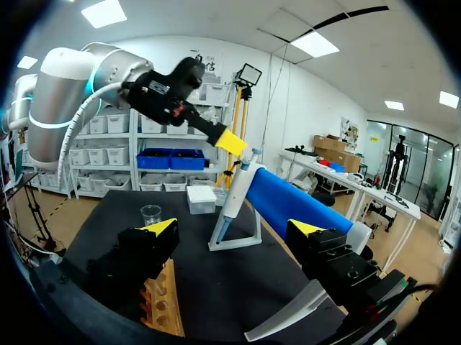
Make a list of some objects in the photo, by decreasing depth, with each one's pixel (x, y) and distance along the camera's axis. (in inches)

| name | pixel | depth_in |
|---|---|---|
| cardboard box | [320, 141] | 108.7 |
| cardboard box | [351, 162] | 96.8 |
| white storage bin | [172, 182] | 79.0 |
| white storage bin | [149, 182] | 72.6 |
| blue storage bin | [184, 159] | 67.7 |
| blue storage bin | [339, 168] | 65.6 |
| white storage bin | [117, 182] | 64.8 |
| white storage bin | [181, 130] | 64.1 |
| blue storage bin | [150, 158] | 62.4 |
| white storage bin | [119, 155] | 59.9 |
| white storage bin | [148, 125] | 58.8 |
| white desk | [337, 178] | 57.0 |
| white storage bin | [116, 123] | 55.1 |
| white storage bin | [202, 200] | 21.9 |
| blue roll | [277, 200] | 8.5 |

